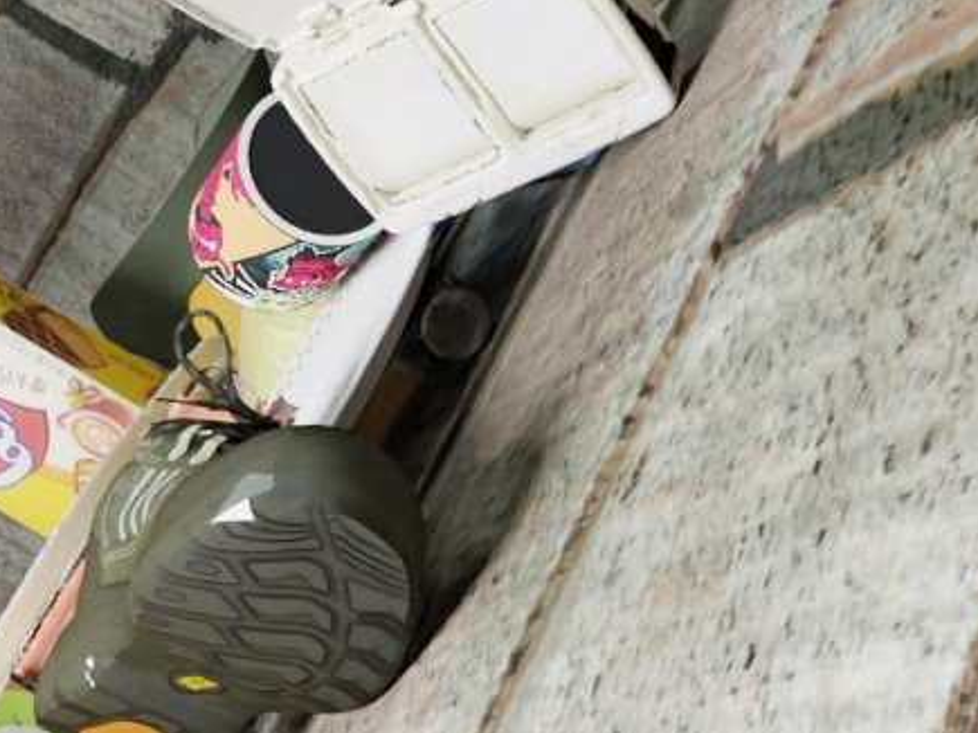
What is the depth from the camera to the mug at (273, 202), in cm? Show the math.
Edge pixels: (223, 148), (334, 287)
True size across the view ≈ 8.6 cm
Apparent size = √((334 − 223)² + (287 − 148)²) = 178 px
Focal length ≈ 2060 px
Distance = focal length × true size / apparent size = 2060 × 8.6 / 178 = 99.5 cm
